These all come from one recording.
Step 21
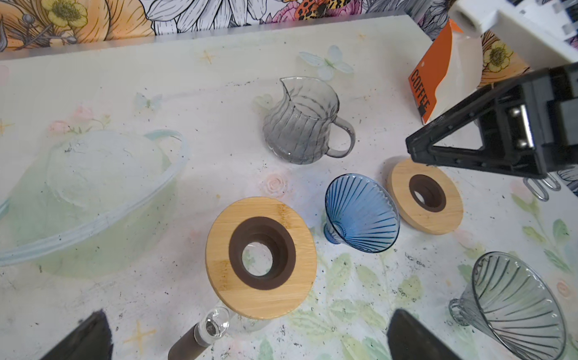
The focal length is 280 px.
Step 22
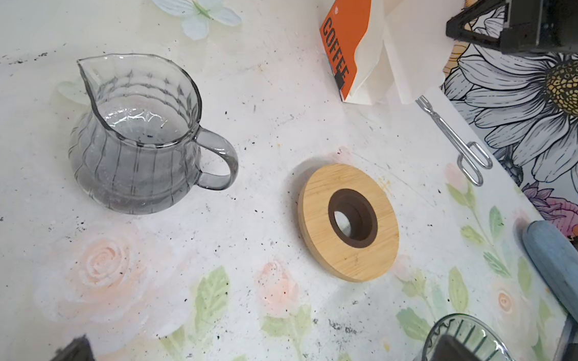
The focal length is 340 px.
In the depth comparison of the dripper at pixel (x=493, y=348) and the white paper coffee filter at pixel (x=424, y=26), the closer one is the dripper.
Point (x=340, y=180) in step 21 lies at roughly 14.7 inches from the camera.
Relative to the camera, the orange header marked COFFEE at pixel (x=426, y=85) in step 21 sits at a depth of 23.3 inches.
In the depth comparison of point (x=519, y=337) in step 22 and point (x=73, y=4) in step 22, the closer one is point (x=73, y=4) in step 22.
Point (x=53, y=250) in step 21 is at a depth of 11.7 inches.
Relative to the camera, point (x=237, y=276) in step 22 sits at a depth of 12.5 inches.
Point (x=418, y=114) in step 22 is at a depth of 21.5 inches.
